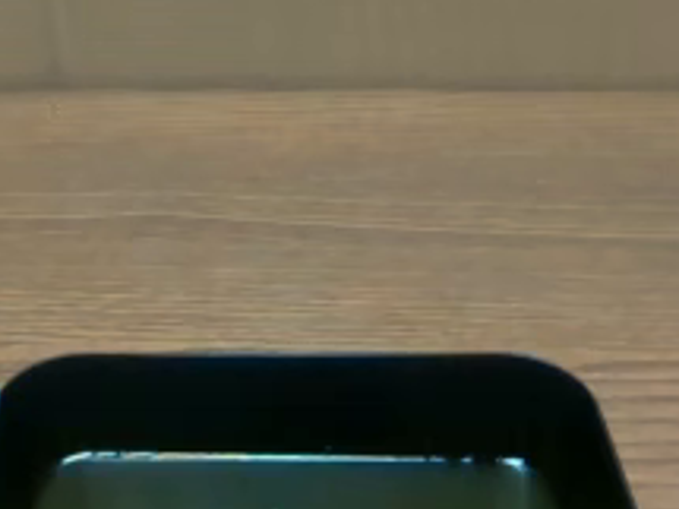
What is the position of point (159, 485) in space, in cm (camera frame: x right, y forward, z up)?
(-6.0, 34.6, -7.6)

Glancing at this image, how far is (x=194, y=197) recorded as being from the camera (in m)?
0.514

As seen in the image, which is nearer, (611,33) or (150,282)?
(150,282)

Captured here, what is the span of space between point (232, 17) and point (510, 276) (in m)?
0.243

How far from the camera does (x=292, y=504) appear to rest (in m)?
0.342

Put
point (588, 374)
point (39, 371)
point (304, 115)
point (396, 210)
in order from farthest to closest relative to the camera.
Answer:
point (304, 115) → point (396, 210) → point (588, 374) → point (39, 371)

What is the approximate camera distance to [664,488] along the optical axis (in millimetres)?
356

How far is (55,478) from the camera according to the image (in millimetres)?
347

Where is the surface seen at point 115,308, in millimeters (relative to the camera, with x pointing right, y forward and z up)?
(-96, 433, -22)

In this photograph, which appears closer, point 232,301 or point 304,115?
point 232,301

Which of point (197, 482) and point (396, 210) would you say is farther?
point (396, 210)

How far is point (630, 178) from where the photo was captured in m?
0.533

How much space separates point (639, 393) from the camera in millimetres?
395

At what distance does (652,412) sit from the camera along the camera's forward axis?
387mm

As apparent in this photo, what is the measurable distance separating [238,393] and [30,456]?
0.236 feet

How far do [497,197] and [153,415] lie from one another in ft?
0.768

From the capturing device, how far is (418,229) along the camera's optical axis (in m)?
0.490

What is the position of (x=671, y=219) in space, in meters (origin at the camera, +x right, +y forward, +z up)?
(0.153, 0.498, 0.018)

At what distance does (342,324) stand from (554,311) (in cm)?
8.7

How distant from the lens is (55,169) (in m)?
0.536

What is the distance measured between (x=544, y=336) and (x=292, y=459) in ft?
0.404

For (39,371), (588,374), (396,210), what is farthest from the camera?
(396,210)

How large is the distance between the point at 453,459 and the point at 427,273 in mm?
117
